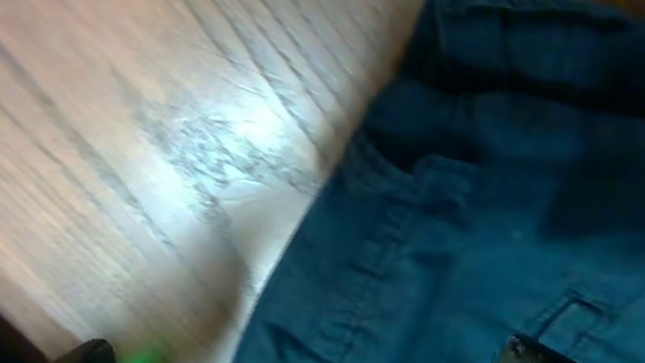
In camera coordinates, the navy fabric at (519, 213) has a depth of 151 mm.
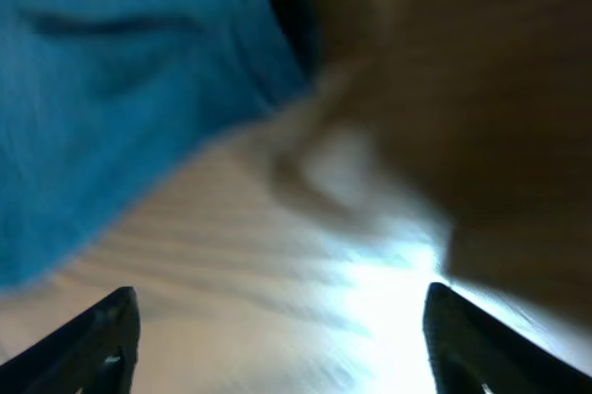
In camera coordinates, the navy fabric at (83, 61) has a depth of 157 mm.
